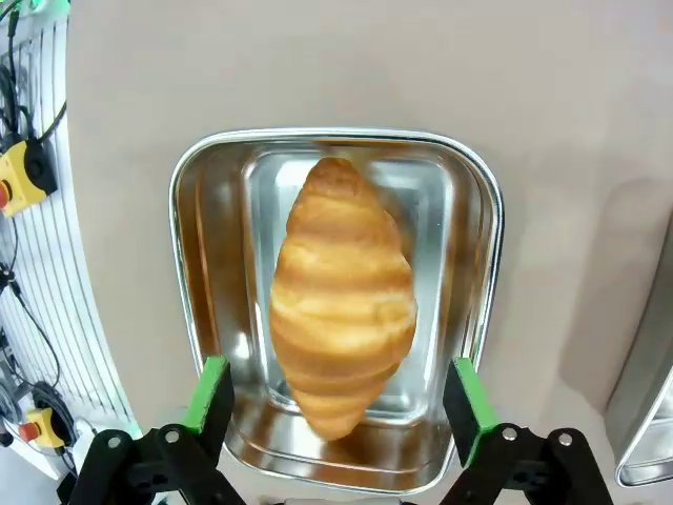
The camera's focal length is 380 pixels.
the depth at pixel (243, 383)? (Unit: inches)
approximately 8.3 in

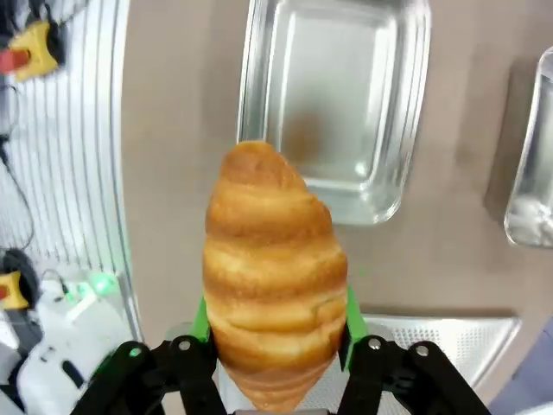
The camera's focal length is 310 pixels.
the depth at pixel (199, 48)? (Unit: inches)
approximately 9.7 in

